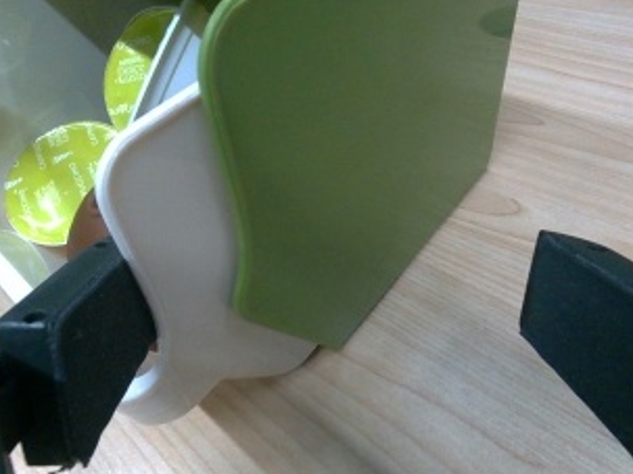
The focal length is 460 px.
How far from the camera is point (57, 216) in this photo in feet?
0.55

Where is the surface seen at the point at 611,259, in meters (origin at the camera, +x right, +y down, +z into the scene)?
(0.052, 0.004, 0.082)

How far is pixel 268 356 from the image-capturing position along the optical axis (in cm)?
14.4

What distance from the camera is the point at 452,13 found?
133 millimetres

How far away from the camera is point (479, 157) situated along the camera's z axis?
203 millimetres

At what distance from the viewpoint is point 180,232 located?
79 mm

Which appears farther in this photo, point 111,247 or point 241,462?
point 241,462

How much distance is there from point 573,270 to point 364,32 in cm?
6.7

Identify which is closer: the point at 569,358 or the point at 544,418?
the point at 569,358

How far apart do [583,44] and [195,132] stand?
29.3 centimetres

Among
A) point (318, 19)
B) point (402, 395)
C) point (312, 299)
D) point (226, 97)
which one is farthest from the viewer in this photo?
point (402, 395)

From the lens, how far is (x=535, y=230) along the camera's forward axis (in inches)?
7.59

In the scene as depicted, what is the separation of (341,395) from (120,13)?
0.561ft

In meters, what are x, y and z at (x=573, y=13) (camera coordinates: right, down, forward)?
(0.170, -0.149, 0.307)

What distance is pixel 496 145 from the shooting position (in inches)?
9.10

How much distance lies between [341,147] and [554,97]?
0.19m

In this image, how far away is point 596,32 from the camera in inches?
11.34

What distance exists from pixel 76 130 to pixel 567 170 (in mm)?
212

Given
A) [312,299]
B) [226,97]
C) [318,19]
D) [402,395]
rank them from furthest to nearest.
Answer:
[402,395] → [312,299] → [318,19] → [226,97]

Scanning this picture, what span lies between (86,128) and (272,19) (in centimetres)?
12.0

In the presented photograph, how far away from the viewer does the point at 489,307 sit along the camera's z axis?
0.565 ft

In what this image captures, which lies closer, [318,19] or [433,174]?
[318,19]

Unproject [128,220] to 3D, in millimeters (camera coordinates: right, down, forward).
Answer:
(-30, -3, 71)
